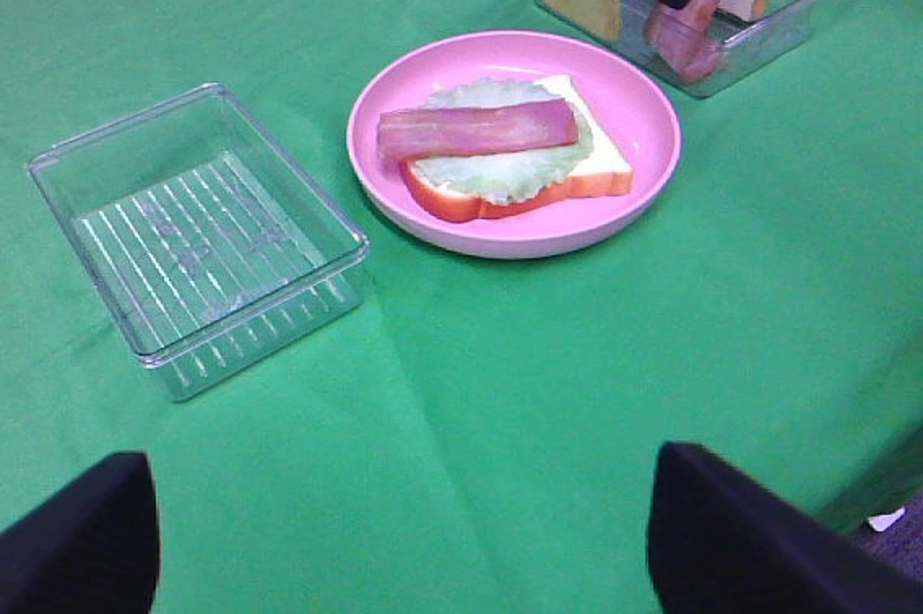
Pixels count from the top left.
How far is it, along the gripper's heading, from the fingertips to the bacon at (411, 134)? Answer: Approximately 0.407 metres
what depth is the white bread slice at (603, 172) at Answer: Approximately 0.495 metres
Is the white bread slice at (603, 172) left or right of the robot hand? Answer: Right
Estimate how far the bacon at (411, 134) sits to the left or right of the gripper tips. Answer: Right: 0.014 metres
